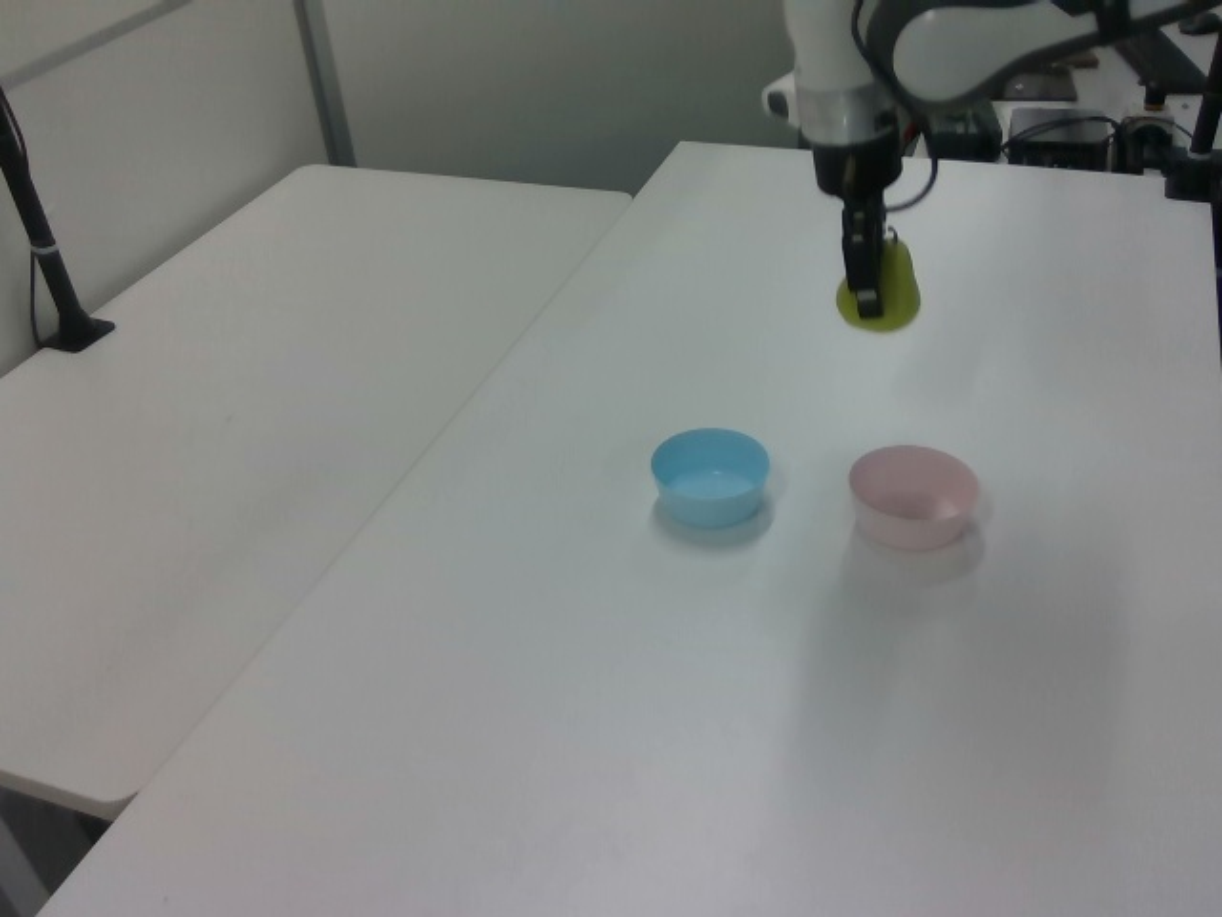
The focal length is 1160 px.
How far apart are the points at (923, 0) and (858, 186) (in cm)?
21.0
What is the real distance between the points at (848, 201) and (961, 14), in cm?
23.0
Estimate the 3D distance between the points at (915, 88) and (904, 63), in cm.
2.0
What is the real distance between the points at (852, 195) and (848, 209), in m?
0.014
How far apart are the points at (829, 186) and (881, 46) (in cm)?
18.6
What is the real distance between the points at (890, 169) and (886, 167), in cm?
0.5
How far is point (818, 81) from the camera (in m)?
0.935
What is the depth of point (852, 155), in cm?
99.4
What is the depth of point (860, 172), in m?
0.983
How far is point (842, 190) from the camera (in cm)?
99.7
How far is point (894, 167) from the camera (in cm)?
99.2
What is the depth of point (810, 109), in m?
0.959
